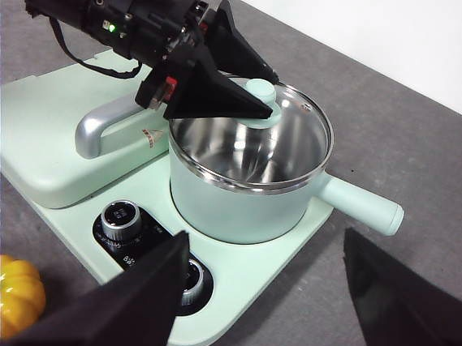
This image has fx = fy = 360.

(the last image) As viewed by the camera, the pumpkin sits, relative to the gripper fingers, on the left.
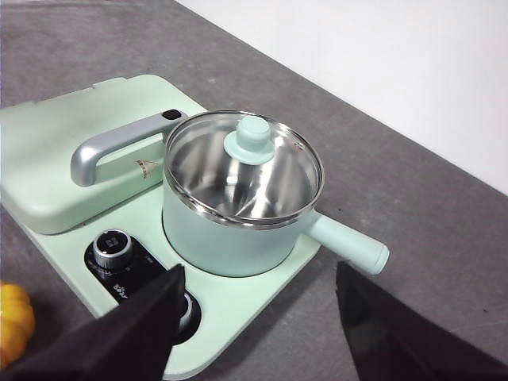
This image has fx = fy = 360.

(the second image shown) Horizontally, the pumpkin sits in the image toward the left.
